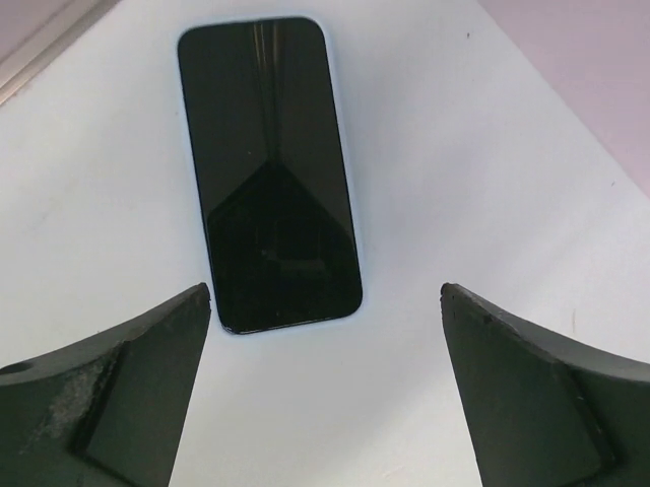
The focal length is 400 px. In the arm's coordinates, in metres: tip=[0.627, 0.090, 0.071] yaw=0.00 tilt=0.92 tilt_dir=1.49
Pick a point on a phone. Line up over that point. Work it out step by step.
Phone: at (258, 93)
Going straight down, the gripper lands at: (315, 285)
Gap right in the picture ≈ -0.027 m
Gap up in the picture ≈ 0.093 m
Picture right, in the arm's axes = (cos(yaw), sin(yaw)) = (cos(0.00), sin(0.00)) = (1.000, 0.000)
Picture up, in the arm's axes = (-sin(yaw), cos(yaw)) = (0.000, 1.000)
Move = gap right · picture right + gap up · picture up = -0.027 · (1.000, 0.000) + 0.093 · (0.000, 1.000) = (-0.027, 0.093) m
New position = tip + move = (0.627, 0.090) + (-0.027, 0.093) = (0.600, 0.183) m
Distance to move = √((-0.027)² + 0.093²) = 0.097 m
Lined up to begin with (within 0.02 m)? 0.097 ≥ 0.02, so no
